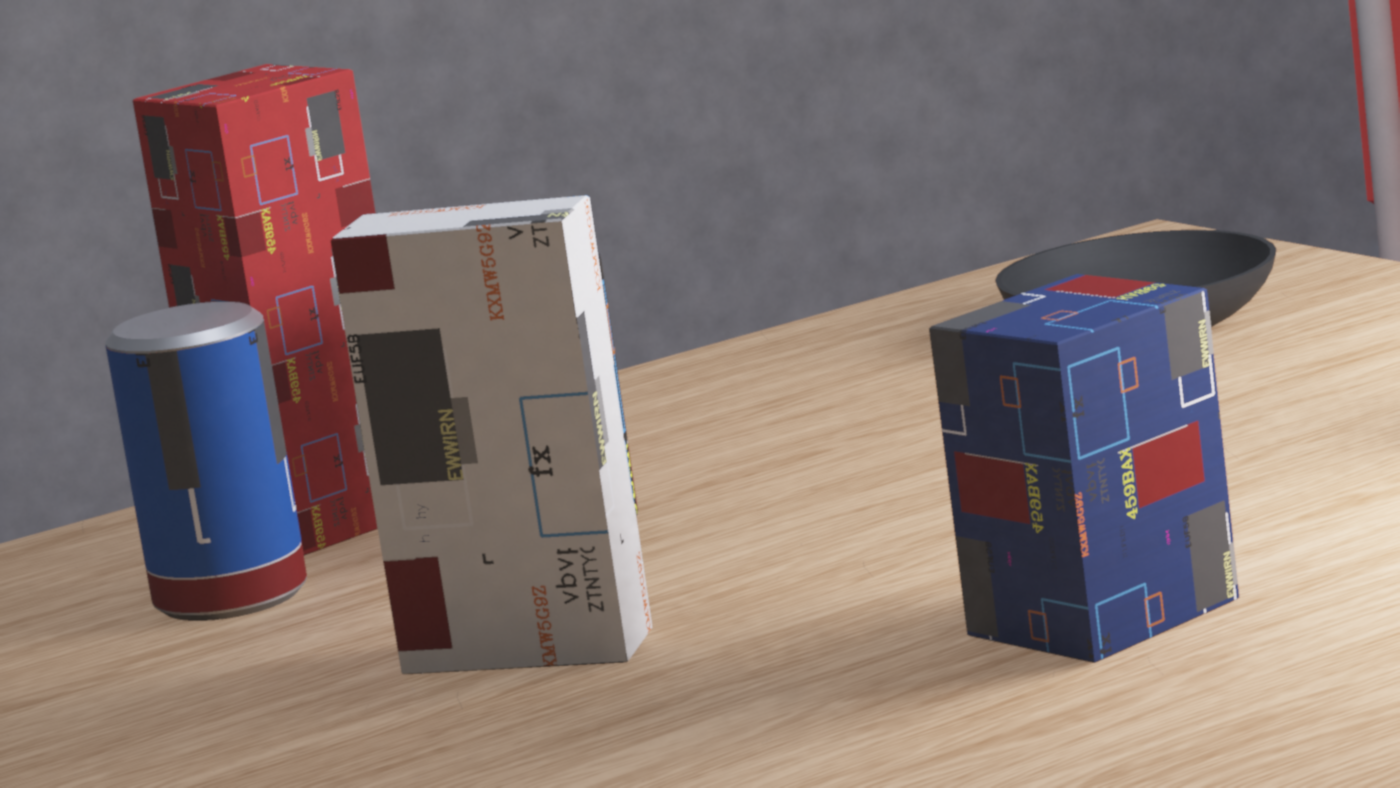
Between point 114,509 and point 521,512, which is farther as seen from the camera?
point 114,509

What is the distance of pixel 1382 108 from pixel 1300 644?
1777mm

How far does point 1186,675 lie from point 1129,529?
61mm

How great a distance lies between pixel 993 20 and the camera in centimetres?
494.8

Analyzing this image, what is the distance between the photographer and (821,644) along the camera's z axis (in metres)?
1.459

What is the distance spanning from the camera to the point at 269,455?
1.592 meters

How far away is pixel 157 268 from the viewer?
15.272 ft

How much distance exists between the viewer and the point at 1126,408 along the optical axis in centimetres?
139.1

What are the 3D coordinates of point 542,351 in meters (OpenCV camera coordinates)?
(-0.059, -0.016, 1.442)

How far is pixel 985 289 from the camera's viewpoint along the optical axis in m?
1.977

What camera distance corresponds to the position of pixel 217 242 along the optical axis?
5.399 feet

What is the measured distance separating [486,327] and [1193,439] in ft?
0.875

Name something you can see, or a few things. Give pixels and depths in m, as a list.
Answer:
- can (206,460): 1.576 m

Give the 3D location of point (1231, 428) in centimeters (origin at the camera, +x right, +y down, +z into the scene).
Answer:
(23.1, 1.5, 166.7)

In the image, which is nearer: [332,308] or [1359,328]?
[332,308]

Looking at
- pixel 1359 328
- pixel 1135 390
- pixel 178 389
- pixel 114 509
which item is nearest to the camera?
pixel 1135 390

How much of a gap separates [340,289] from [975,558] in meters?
0.260

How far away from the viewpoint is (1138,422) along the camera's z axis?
4.580 ft
